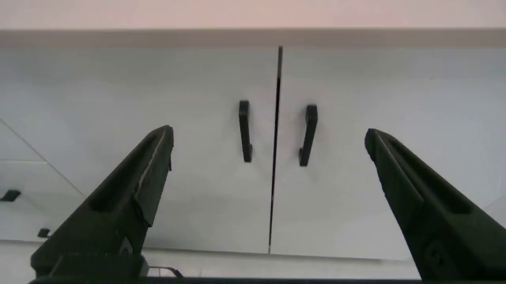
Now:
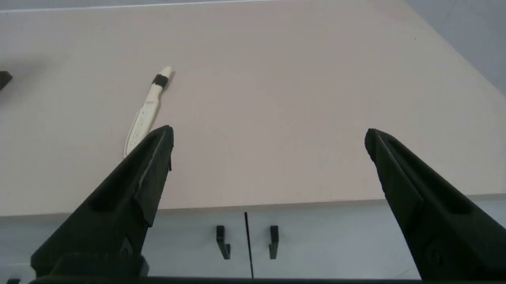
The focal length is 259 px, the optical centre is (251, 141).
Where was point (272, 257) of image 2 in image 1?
[302, 164]
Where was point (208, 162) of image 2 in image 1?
out of view
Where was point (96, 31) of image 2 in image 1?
out of view
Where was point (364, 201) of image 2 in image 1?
[450, 31]
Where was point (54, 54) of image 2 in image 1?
out of view
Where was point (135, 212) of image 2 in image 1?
on the gripper
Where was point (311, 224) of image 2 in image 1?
[362, 100]
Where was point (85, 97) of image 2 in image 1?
out of view
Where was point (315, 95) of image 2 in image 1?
out of view
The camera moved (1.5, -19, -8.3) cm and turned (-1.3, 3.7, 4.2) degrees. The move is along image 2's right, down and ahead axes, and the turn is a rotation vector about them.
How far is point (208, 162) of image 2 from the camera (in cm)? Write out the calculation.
In image 1: out of view, so can't triangulate
Depth by eye ~ 35.2 cm
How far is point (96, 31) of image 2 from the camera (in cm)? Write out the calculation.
In image 1: out of view, so can't triangulate
Depth by eye ~ 60.2 cm
